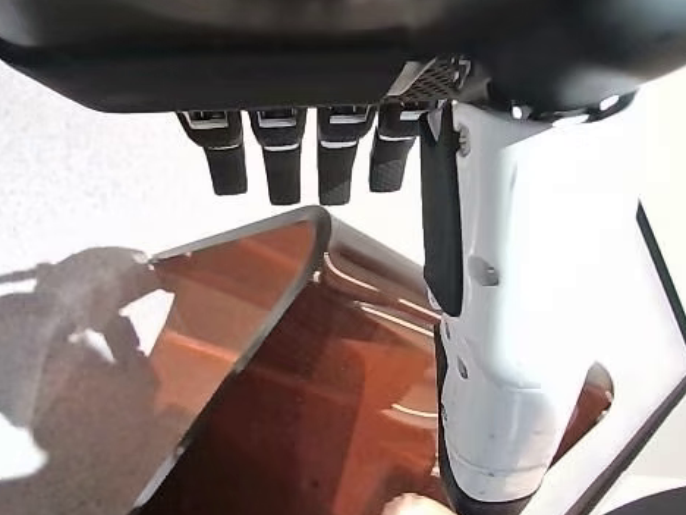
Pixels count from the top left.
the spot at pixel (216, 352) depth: 54.8 cm
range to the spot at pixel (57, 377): 44.2 cm
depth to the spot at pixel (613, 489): 100.1 cm
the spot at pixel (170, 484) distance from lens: 25.0 cm
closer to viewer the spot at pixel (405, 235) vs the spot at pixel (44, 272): The spot at pixel (44, 272)
